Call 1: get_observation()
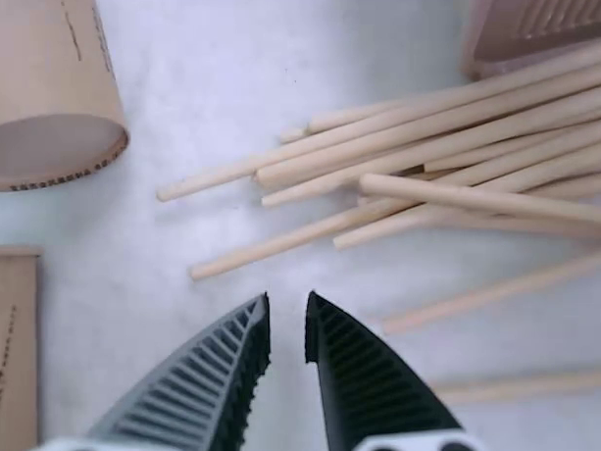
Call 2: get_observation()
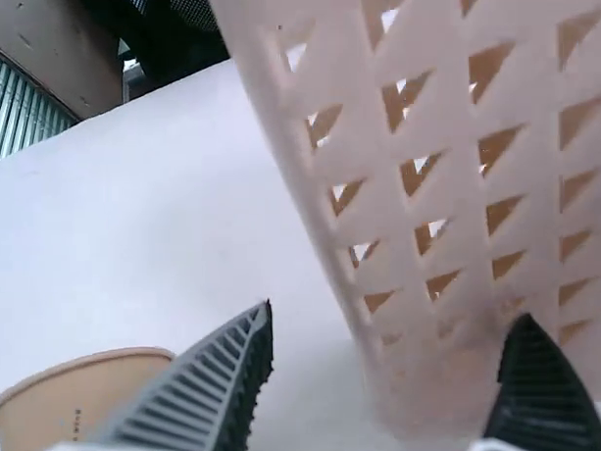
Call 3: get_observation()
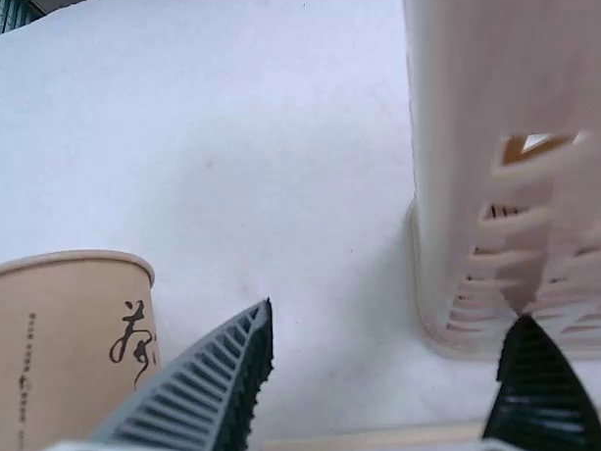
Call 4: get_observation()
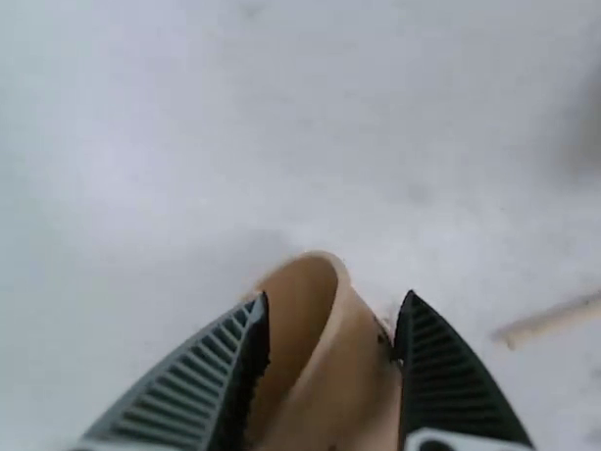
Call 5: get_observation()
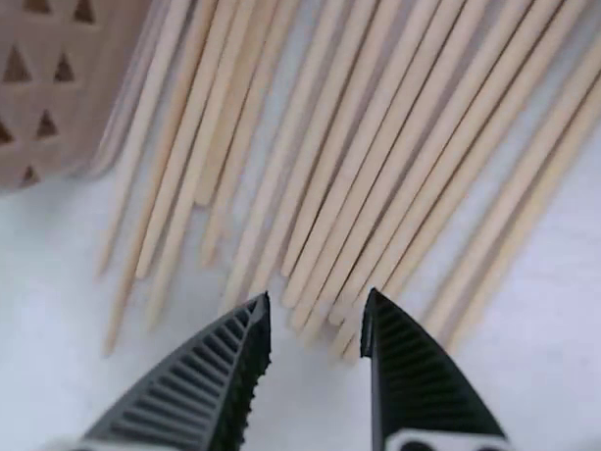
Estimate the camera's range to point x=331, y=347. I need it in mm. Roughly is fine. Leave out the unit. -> 158
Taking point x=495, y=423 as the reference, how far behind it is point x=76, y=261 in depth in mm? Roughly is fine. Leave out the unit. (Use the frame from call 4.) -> 84
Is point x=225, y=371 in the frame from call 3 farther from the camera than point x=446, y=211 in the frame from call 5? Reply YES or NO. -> NO
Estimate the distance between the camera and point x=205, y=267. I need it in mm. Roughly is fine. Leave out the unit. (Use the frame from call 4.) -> 162
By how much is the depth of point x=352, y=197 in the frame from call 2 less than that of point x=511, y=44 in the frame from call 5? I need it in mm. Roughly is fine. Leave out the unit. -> 25
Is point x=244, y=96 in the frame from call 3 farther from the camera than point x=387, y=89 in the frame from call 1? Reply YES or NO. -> YES
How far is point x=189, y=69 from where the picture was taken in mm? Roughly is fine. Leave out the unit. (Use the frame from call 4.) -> 141
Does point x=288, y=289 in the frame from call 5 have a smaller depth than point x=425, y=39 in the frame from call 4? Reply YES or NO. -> NO
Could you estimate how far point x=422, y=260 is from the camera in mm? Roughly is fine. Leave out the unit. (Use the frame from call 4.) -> 153
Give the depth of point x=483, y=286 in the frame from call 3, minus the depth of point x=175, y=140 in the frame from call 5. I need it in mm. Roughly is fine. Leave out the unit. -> -39
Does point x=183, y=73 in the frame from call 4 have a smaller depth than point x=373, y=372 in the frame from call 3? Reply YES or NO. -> YES
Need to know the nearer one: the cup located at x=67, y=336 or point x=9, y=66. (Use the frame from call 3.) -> cup located at x=67, y=336
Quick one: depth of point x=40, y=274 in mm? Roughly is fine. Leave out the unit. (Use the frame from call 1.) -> 181
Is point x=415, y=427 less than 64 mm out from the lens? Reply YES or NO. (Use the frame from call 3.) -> NO
